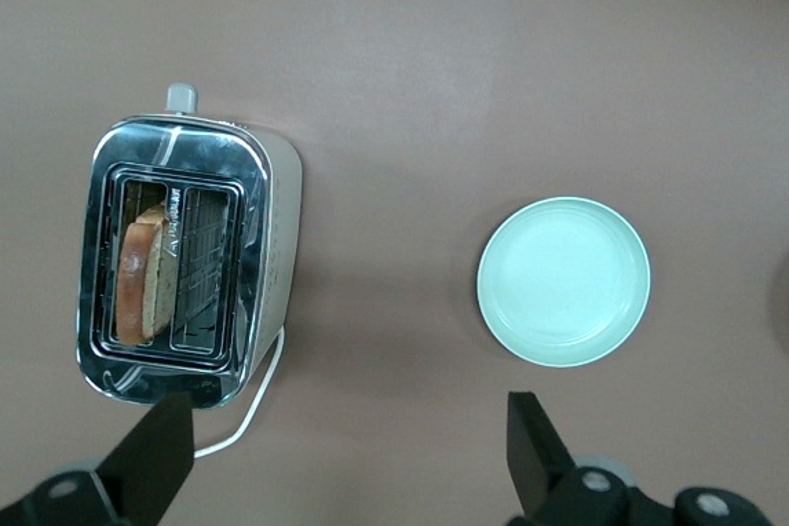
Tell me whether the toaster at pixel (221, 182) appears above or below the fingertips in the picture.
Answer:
The toaster at pixel (221, 182) appears above the fingertips in the picture.
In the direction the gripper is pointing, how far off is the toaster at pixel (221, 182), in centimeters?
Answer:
Approximately 27.7 centimeters.
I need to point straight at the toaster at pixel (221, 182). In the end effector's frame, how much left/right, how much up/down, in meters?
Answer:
The sideways and vertical offset from the gripper's axis to the toaster at pixel (221, 182) is 0.125 meters to the left and 0.054 meters up.
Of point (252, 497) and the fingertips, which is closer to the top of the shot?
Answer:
The fingertips are nearer the top of the shot than point (252, 497).
